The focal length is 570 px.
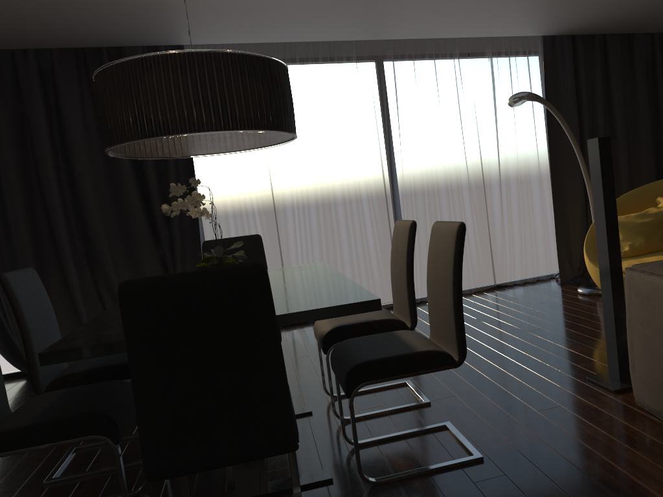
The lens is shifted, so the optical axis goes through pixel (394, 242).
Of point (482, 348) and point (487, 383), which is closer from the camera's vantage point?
point (487, 383)

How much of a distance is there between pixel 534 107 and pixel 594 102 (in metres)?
0.62

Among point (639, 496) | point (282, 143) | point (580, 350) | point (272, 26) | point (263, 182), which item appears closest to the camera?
point (639, 496)

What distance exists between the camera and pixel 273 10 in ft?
13.1

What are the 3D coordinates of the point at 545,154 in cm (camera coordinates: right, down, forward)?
(165, -97, 621)

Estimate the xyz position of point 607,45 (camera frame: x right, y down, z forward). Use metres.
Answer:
(2.25, -2.07, 5.98)

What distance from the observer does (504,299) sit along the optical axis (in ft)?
17.9

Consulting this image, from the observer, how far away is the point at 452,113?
19.3 feet

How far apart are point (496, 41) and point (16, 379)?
17.8ft

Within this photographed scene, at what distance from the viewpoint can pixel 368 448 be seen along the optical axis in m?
2.53

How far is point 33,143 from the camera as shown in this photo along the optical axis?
4.39m

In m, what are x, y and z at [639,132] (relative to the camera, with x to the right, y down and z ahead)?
(2.67, -1.20, 6.20)

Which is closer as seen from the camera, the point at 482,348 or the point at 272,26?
the point at 482,348

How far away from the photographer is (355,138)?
5501 millimetres

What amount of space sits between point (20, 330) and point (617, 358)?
2825 mm

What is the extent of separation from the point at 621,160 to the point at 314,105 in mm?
3292

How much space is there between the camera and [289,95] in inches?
97.0

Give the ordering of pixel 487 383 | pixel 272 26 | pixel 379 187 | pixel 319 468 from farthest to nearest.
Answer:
pixel 379 187 > pixel 272 26 > pixel 487 383 > pixel 319 468

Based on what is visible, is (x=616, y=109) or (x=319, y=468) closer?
(x=319, y=468)

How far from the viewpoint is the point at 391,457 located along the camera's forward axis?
242 cm

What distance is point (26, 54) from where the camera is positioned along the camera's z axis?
14.3 feet

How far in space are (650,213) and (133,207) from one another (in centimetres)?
416

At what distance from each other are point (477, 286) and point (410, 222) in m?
3.21
